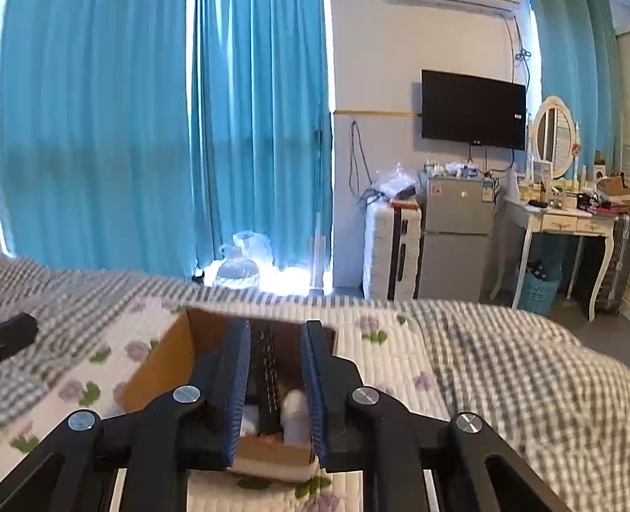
From this vantage point, how far off is pixel [220, 118]? In feet, please. A rough figure will do. Answer in JSON.
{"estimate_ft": 7}
Point to the open cardboard box. Answer in JSON.
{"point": [153, 373]}
